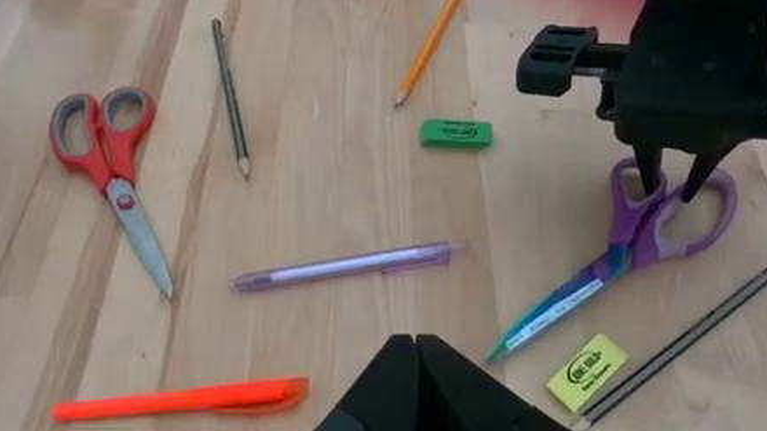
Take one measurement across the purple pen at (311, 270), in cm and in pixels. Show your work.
Real size ≈ 13.8 cm
Edge pixels: (232, 282), (458, 250)
Size in the image = √((458 - 232)² + (282 - 250)²) = 228 px
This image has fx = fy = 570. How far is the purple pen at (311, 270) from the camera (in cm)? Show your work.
Depth = focal length × real size / size in the image = 570 × 13.8 / 228 = 34.5 cm
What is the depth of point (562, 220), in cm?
35.6
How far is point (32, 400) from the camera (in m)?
0.307
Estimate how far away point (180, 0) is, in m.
0.487
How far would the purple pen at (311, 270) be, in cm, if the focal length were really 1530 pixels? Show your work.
Depth = focal length × real size / size in the image = 1530 × 13.8 / 228 = 92.6 cm
